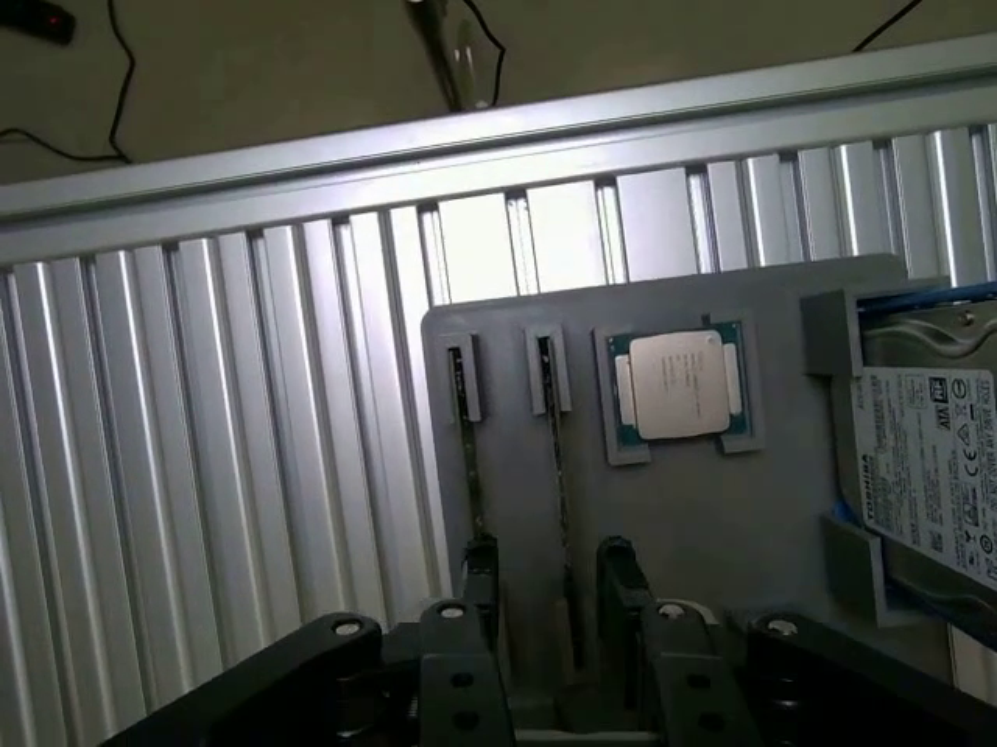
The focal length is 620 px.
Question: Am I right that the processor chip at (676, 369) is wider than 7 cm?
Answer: no

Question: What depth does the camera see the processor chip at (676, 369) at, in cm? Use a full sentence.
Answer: The camera is separated from the processor chip at (676, 369) by 24.7 cm.

